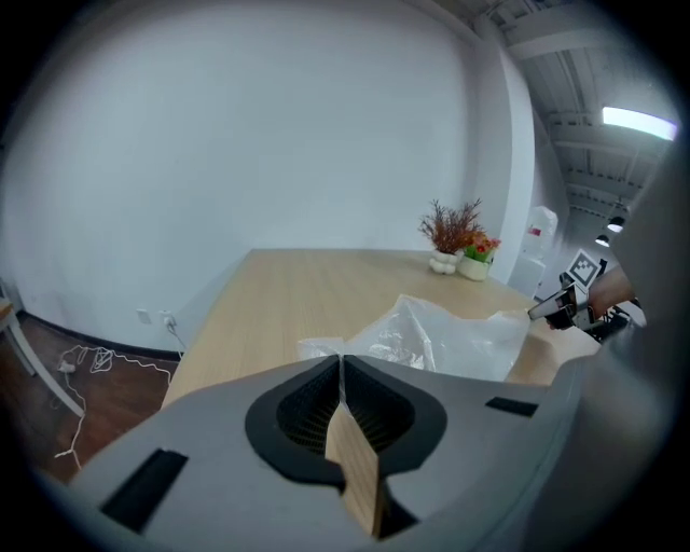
Please report the distance between the lens and the spot at pixel column 369, row 201. Answer in inches.
Answer: approx. 29.6 inches
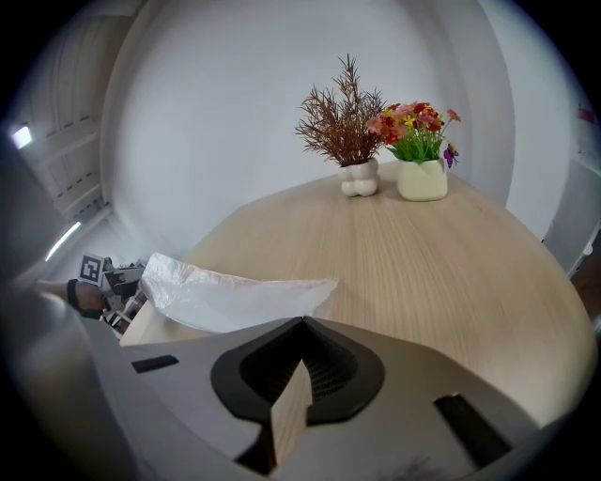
Please report the distance between the lens and the spot at pixel column 406, row 295. Answer in inches.
Answer: approx. 4.9 inches
